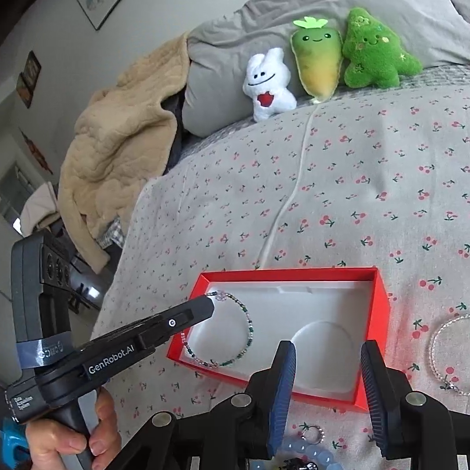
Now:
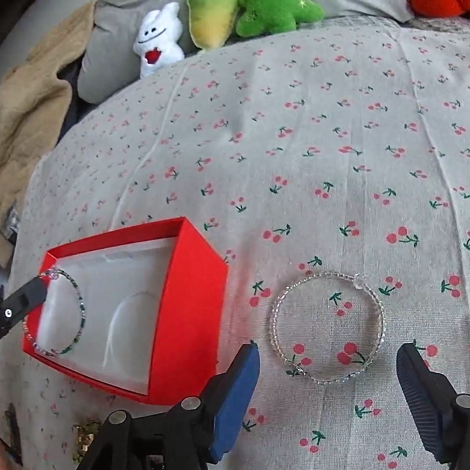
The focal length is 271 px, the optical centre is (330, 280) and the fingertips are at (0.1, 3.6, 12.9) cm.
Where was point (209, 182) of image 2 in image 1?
[368, 235]
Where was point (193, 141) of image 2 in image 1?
[338, 193]
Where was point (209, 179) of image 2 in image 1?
[367, 232]
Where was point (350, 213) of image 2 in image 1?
out of view
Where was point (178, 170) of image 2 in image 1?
[333, 219]
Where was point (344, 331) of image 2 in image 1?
out of view
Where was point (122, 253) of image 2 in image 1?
[302, 287]
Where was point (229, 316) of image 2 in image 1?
[393, 345]
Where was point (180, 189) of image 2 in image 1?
[338, 236]
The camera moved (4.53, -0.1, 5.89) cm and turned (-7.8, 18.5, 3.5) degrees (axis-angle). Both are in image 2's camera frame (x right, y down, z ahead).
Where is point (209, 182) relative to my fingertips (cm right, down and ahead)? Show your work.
Same point in image 1: (368, 235)
Lens distortion: too large to triangulate
Depth: about 19.0 cm
Right of the camera: about -9.7 cm
Down from the camera: about -7.8 cm
Offset = (right, down, depth) - fingertips = (-9.7, -7.8, 19.0) - (0.1, 3.6, 12.9) = (-9.8, -11.4, 6.1) cm
If I closed now, would that point be between the fingertips? no
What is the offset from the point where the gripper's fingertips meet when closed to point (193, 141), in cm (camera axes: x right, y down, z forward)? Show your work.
Same point in image 1: (338, 193)
Lens distortion: too large to triangulate
Depth: about 22.6 cm
Right of the camera: about -14.1 cm
Down from the camera: about -14.3 cm
Offset = (right, down, depth) - fingertips = (-14.1, -14.3, 22.6) - (0.1, 3.6, 12.9) = (-14.2, -17.9, 9.7) cm
If I closed now, would that point be between the fingertips? no
